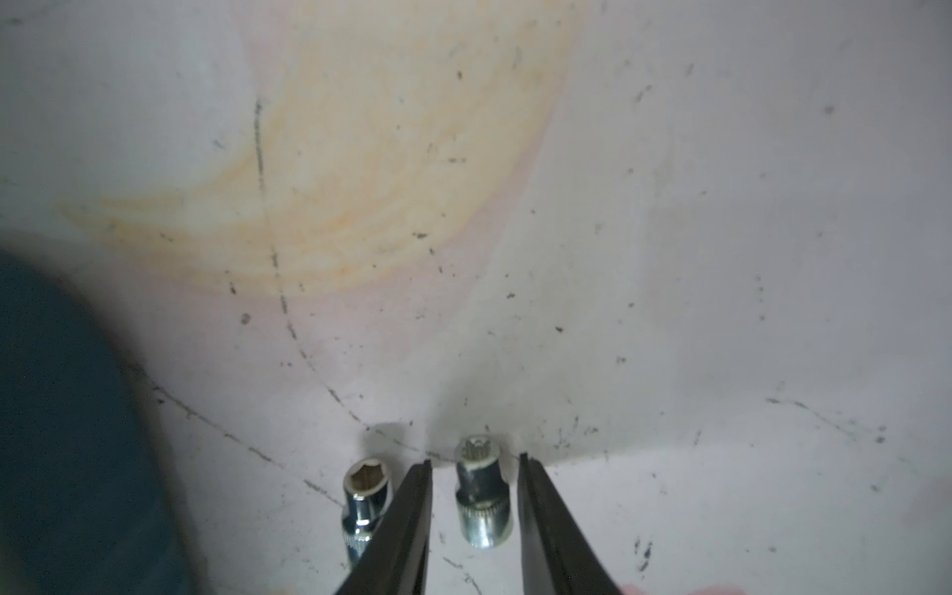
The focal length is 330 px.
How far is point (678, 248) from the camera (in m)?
0.082
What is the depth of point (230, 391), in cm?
9.7
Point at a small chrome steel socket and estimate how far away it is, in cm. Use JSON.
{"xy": [484, 506], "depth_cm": 9.1}
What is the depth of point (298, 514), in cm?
11.1
